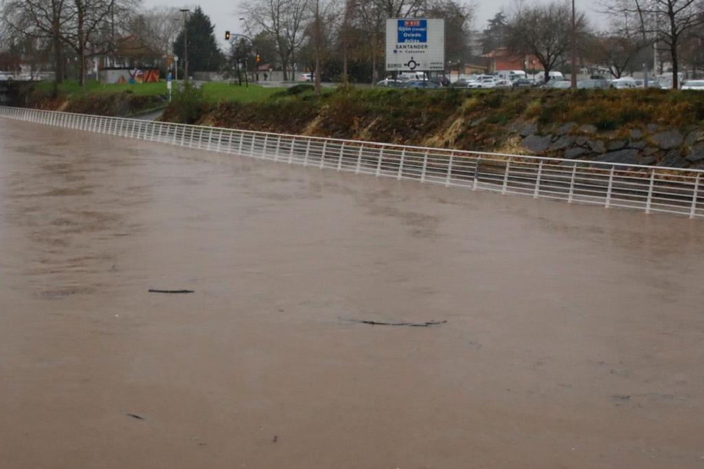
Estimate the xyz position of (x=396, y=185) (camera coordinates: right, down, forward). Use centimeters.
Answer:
(133, -155, 2815)

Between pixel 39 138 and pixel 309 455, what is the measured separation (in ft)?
150

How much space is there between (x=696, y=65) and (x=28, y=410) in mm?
74563

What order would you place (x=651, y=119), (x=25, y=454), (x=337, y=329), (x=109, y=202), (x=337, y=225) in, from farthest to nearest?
(x=651, y=119) > (x=109, y=202) > (x=337, y=225) > (x=337, y=329) > (x=25, y=454)

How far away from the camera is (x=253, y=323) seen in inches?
484

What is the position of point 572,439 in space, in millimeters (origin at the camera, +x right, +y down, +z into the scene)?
(2031, 1896, 8793)

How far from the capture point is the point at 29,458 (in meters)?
7.85

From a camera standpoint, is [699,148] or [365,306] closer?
[365,306]

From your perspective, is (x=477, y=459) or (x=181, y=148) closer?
(x=477, y=459)

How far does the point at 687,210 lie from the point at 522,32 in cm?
5428

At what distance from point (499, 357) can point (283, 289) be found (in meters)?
4.26

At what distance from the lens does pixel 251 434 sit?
8.63 metres

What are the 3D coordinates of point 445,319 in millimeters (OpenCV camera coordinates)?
(1290, 1179, 12909)

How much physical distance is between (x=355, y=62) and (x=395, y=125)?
3467cm

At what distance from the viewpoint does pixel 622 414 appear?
9.43 m

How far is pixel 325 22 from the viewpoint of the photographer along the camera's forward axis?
7677cm

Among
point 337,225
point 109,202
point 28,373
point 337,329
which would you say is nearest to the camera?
point 28,373

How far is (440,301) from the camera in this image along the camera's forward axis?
1397 centimetres

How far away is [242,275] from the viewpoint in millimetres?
15349

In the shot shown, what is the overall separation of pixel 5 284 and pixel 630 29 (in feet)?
178

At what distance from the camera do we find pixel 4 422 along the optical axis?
861 cm

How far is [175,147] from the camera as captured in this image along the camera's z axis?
140 feet

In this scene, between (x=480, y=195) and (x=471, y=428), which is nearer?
(x=471, y=428)
